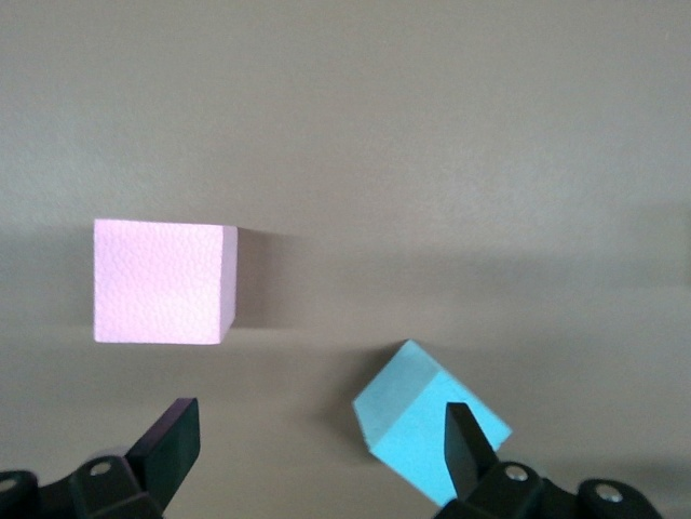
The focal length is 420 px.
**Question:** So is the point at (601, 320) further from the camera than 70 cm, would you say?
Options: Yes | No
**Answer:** No

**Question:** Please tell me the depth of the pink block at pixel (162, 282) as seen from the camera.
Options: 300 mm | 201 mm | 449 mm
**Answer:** 201 mm

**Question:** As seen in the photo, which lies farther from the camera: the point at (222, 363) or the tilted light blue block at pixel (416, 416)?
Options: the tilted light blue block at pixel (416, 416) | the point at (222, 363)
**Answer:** the point at (222, 363)

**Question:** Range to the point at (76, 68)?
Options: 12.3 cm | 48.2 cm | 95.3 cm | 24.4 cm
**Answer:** 24.4 cm

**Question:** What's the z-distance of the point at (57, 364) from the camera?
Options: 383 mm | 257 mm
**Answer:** 257 mm

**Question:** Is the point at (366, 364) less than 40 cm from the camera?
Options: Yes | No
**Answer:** Yes

